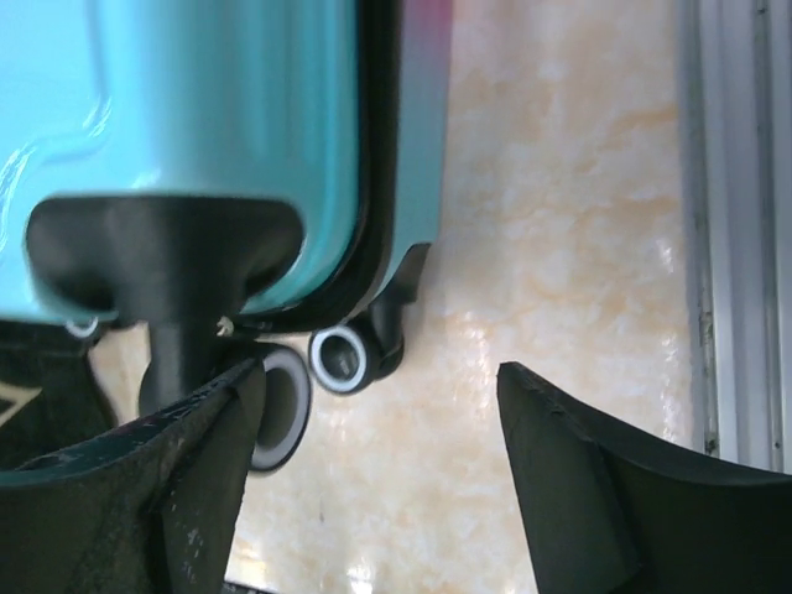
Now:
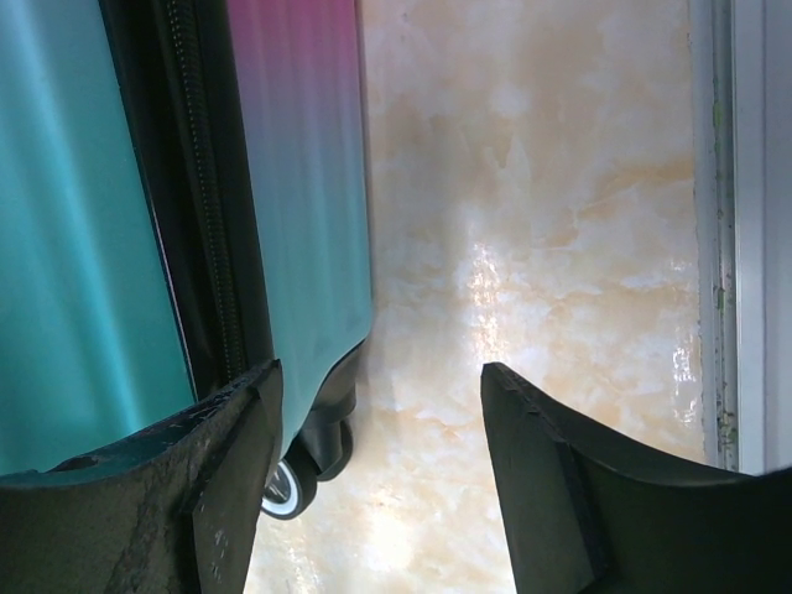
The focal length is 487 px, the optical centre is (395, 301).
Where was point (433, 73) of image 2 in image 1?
[500, 52]
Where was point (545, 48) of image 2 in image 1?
[578, 36]
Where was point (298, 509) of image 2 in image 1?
[363, 382]
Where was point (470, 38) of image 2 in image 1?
[528, 29]
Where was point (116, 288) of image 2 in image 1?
[337, 92]
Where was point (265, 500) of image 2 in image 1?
[332, 380]
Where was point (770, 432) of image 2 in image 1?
[736, 310]
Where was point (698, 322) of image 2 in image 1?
[682, 224]
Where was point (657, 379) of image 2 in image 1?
[653, 271]
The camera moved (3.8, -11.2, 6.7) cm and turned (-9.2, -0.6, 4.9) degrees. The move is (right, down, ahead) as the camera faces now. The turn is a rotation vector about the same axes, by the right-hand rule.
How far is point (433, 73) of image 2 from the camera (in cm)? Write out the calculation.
In image 1: (500, 52)
Lens distortion: small
Without the rotation = (500, 52) rotated by (9.2, 0.6, -4.9) degrees = (489, -67)
Parallax in y = -67 − 73 = -140 px
Pixels from centre = -67 − 301 = -368 px
Depth = (focal length × move down − pixels from centre × move ahead) ÷ parallax = (487 × (-11.2) − (-368) × 6.7) ÷ (-140) = (-5454.4 − (-2465.6)) ÷ (-140) = -2988.8 ÷ (-140) = 21.3 cm
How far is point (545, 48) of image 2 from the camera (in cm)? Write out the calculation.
In image 1: (578, 36)
Lens distortion: small
Without the rotation = (578, 36) rotated by (9.2, 0.6, -4.9) degrees = (575, -95)
Parallax in y = -95 − 48 = -143 px
Pixels from centre = -95 − 301 = -396 px
Depth = (focal length × move down − pixels from centre × move ahead) ÷ parallax = (487 × (-11.2) − (-396) × 6.7) ÷ (-143) = (-5454.4 − (-2653.2)) ÷ (-143) = -2801.2 ÷ (-143) = 19.6 cm
